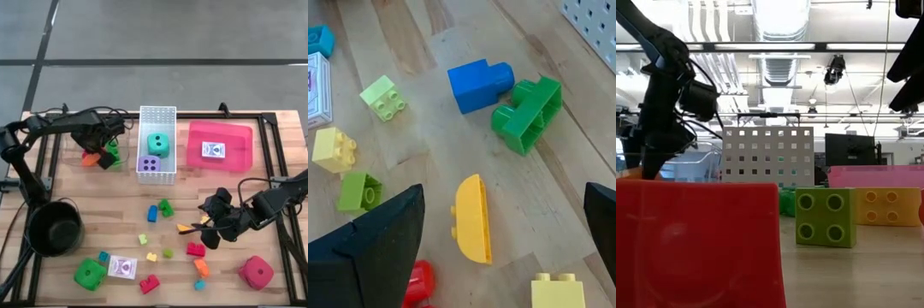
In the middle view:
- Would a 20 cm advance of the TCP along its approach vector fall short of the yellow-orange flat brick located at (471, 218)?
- no
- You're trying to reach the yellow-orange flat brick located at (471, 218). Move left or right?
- The answer is left.
